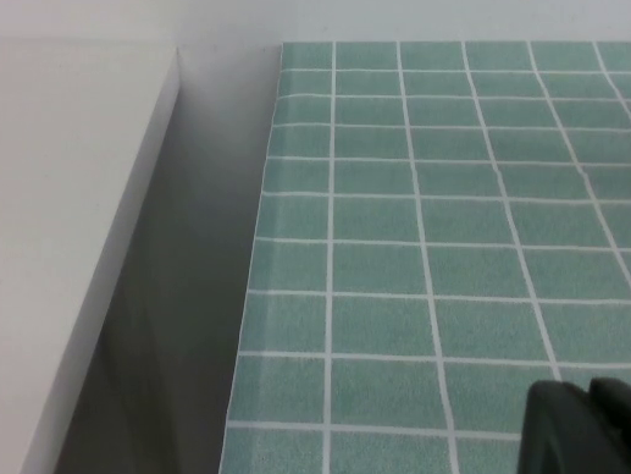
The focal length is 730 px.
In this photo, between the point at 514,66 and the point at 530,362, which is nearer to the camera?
the point at 530,362

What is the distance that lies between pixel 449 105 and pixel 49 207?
266 millimetres

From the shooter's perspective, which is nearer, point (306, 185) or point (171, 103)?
point (306, 185)

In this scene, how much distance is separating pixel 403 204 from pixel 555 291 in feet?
0.316

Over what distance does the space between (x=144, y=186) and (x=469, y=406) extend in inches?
10.07

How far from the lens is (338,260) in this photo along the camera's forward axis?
1.231 ft

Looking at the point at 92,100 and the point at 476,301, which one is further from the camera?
the point at 92,100

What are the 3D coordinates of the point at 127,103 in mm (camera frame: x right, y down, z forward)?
(-129, -92, 504)

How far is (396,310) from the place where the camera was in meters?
0.347

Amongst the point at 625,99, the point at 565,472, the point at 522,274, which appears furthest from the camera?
the point at 625,99

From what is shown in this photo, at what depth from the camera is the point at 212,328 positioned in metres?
0.756

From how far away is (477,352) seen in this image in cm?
32.7

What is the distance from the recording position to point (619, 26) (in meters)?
0.567

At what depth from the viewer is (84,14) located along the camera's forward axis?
0.562 meters

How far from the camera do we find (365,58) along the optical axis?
556mm

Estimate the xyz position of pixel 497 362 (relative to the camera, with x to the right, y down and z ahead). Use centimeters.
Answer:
(7.9, 5.4, 32.3)

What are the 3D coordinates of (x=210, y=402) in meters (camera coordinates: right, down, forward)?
(-0.118, 0.187, 0.827)

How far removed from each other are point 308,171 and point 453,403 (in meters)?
0.182

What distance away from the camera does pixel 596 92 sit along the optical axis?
20.22 inches

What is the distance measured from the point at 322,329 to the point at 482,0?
33.0 cm

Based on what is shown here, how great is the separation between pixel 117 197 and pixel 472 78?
265 mm

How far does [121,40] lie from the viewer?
0.575 meters

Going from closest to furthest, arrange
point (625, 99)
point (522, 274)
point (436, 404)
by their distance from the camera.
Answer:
1. point (436, 404)
2. point (522, 274)
3. point (625, 99)
